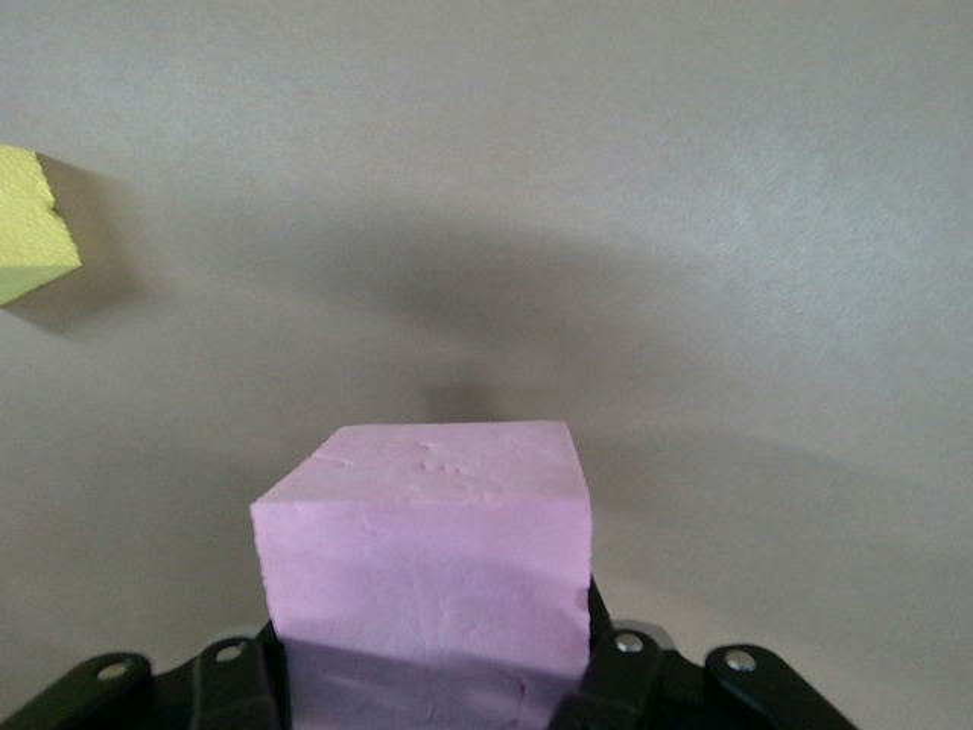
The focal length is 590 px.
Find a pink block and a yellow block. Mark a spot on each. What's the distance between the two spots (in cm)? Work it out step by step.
Pink block: pixel (423, 551), depth ≈ 10.6 cm
Yellow block: pixel (38, 251), depth ≈ 26.9 cm
Difference in the image plane ≈ 21.5 cm
Depth difference = 26.9 - 10.6 = 16.3 cm
Total distance = √(difference in the image plane² + depth difference²) = √(21.5² + 16.3²) = 27.0 cm
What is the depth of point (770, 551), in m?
0.239
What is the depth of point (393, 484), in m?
0.113
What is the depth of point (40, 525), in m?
0.325
